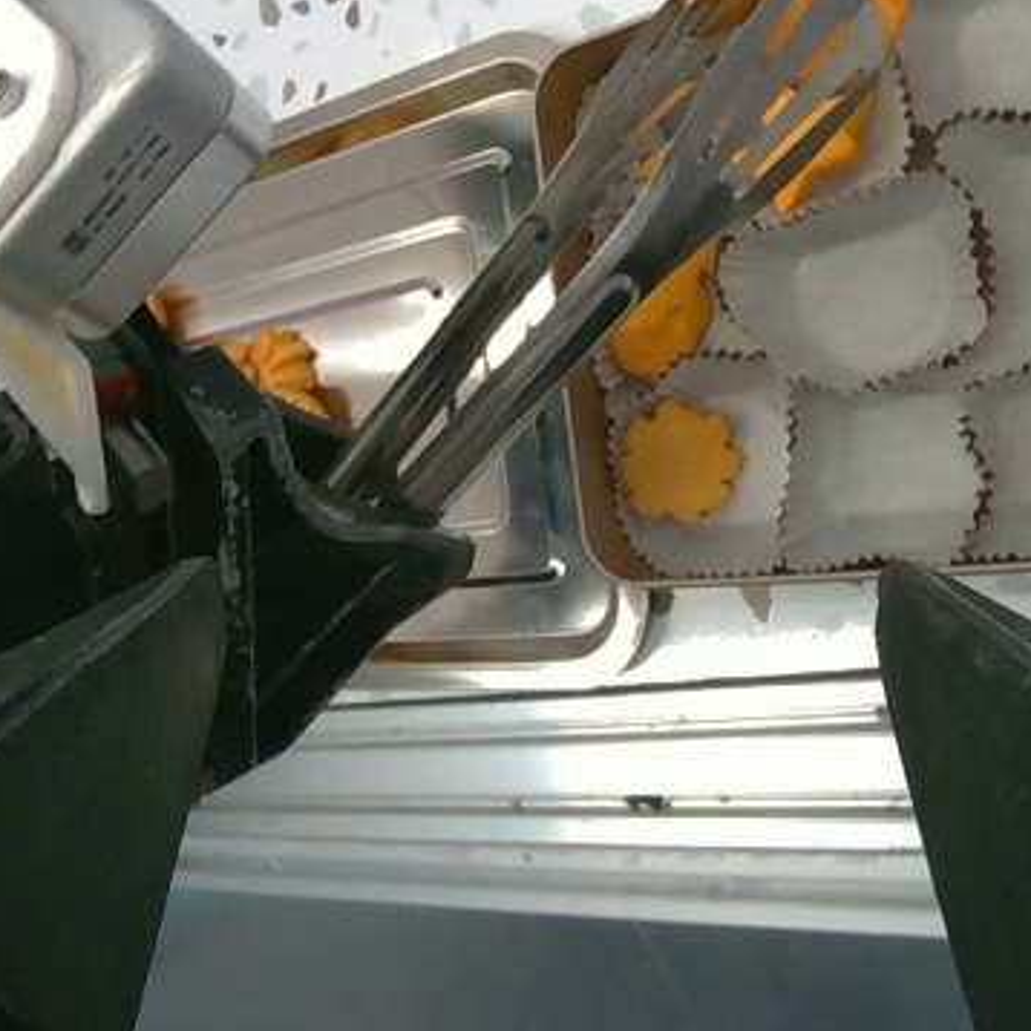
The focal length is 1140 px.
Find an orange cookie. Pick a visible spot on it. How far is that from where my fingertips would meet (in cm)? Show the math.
Where the fingertips would meet: at (548, 591), depth ~ 14.9 cm
Orange cookie: at (681, 465), depth ~ 40.2 cm
Forward = object depth - fingertip depth = 40.2 - 14.9 = 25.3 cm
Right of the fingertips ~ 4.5 cm
Down from the fingertips ~ -1.4 cm
Straight-line distance = sqrt(forward**2 + right**2 + down**2) = sqrt(25.3**2 + 4.5**2 + (-1.4)**2) = 25.7 cm
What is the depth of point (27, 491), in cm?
18.8
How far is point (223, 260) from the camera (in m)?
0.55
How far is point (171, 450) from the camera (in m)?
0.19
